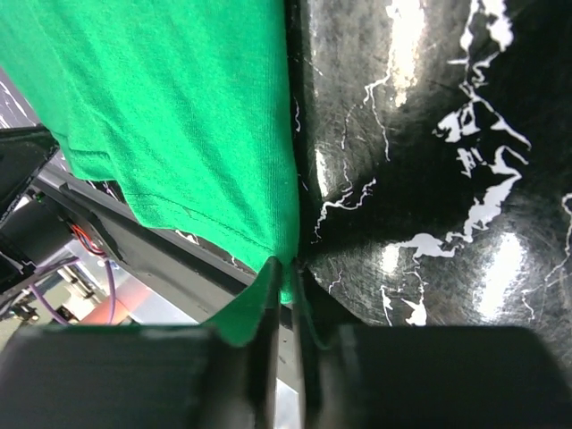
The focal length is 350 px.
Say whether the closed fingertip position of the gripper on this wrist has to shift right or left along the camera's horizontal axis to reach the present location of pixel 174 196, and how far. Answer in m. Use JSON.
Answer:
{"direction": "left", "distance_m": 0.056}

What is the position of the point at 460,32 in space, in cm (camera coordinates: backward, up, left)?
(-6.4, 3.5, -3.2)

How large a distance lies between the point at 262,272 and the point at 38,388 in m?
0.094

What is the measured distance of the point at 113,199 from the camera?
286mm

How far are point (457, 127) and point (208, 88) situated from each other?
0.238ft

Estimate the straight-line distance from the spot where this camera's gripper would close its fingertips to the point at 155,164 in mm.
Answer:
79

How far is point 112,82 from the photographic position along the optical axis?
0.144 m

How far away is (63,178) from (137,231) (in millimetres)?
110

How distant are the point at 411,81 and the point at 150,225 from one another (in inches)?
6.58

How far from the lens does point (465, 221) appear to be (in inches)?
3.58

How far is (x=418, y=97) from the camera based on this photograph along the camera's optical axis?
0.253 ft

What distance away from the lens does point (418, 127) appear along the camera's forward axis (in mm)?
82

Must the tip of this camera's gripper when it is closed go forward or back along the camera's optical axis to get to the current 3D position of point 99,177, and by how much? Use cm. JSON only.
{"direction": "forward", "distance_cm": 6.7}

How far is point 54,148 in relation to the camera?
245mm

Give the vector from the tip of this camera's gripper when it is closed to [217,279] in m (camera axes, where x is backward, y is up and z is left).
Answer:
(-0.110, -0.026, 0.052)

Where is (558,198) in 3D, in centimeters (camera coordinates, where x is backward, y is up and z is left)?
(-7.3, 0.4, -5.7)

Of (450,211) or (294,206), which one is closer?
(450,211)

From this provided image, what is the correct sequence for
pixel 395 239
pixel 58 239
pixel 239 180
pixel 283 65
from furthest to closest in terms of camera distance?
1. pixel 58 239
2. pixel 239 180
3. pixel 395 239
4. pixel 283 65

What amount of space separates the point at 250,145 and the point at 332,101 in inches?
1.27

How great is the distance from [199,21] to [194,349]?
0.087 meters

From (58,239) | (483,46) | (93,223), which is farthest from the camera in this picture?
(58,239)

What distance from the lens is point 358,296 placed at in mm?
148

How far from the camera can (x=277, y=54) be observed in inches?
3.47

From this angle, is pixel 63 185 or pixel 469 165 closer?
pixel 469 165

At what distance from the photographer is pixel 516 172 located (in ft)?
0.246

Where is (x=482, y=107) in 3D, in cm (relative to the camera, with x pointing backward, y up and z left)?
(-7.1, 2.3, -3.9)
